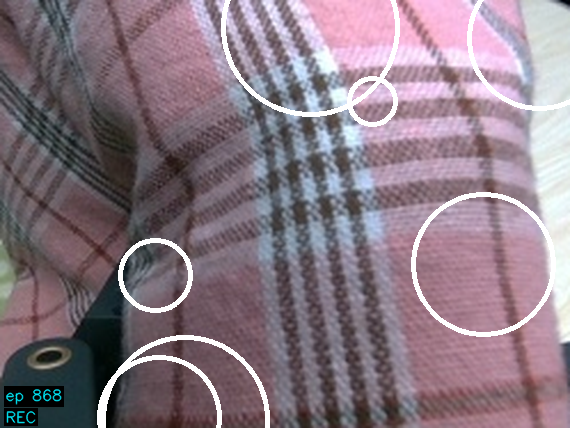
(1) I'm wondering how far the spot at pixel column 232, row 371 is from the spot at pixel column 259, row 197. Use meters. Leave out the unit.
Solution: 0.019
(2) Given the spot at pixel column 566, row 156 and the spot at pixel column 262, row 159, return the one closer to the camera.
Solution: spot at pixel column 262, row 159
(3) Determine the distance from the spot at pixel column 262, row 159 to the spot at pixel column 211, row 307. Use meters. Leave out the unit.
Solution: 0.017
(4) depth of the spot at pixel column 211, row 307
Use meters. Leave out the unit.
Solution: 0.053
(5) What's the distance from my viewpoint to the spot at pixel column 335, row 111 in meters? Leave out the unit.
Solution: 0.052
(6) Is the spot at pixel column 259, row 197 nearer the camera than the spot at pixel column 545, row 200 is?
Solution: Yes
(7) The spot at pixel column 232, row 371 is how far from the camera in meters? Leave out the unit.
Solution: 0.051
